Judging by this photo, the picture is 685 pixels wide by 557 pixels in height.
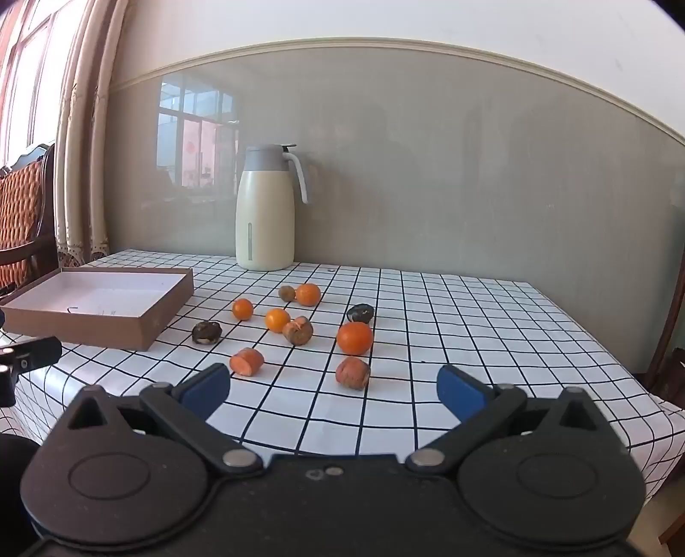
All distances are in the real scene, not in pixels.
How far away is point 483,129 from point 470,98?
0.082 meters

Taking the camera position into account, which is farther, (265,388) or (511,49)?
(511,49)

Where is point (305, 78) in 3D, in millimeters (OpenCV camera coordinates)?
(-72, -519, 651)

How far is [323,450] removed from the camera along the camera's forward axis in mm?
234

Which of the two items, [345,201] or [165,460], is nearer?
[165,460]

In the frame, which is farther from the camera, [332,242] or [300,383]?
[332,242]

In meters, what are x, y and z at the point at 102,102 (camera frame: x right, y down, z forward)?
(-0.720, -0.585, 0.659)

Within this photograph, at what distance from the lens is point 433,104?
0.628 meters

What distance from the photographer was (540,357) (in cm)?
36.9

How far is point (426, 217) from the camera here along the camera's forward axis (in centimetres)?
71.3

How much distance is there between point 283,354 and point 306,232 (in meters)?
0.449

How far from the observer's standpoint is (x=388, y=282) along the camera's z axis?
0.657m

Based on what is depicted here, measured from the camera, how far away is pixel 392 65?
0.612 metres

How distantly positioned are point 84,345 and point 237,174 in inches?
22.31

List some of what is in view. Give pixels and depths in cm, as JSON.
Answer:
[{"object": "cream thermos jug", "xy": [266, 210], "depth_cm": 64.6}, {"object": "shallow brown box", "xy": [141, 330], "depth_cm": 33.7}]

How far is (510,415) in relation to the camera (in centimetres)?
7.0

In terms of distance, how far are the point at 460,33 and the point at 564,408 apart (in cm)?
87.1

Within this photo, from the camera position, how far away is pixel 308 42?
618 millimetres
